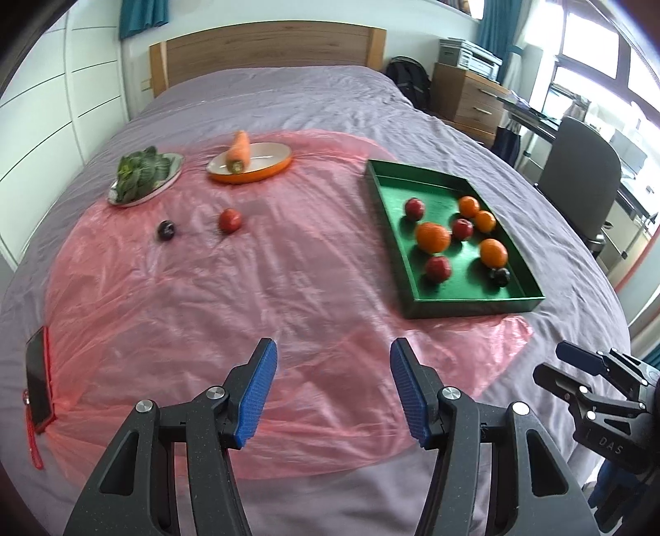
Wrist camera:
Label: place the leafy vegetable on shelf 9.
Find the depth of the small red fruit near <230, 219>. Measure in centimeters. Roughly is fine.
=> 31
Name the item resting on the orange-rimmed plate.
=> A carrot.
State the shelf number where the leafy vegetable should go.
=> The leafy vegetable should go on shelf 9.
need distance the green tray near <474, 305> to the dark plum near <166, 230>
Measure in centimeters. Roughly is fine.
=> 41
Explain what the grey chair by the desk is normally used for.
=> It is normally used for sitting on, such as while working at the desk.
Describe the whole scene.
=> A bed with grey bedding has a pink plastic sheet spread over it, holding plates with a carrot and a leafy green vegetable, along with a few loose fruits. A green tray of red, orange and dark fruits sits to the right, and black gripper jaws with blue pads reach in from the bottom. Behind the bed are a wooden headboard, a drawer cabinet, and a desk and chair by a bright window.
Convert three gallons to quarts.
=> 12 quarts.
